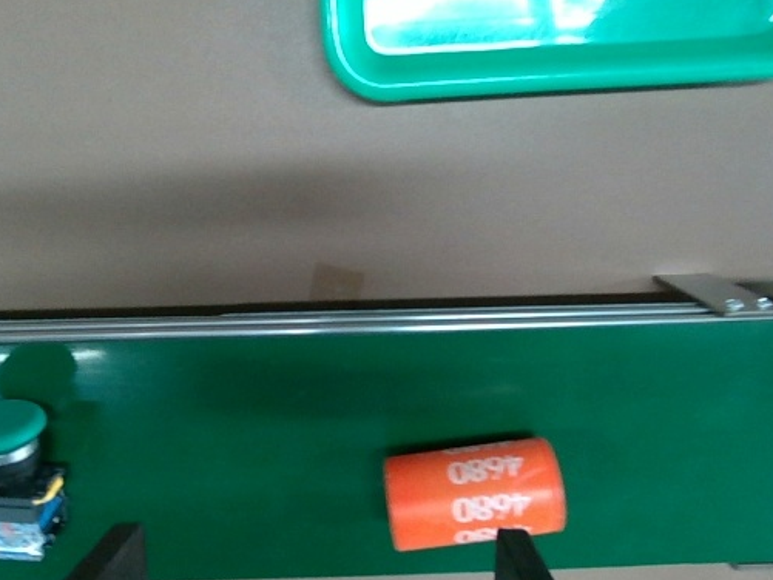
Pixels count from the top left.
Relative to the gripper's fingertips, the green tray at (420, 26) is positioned 4.0cm to the right, 19.4cm up and 16.0cm forward.
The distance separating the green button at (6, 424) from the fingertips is 20.3cm.
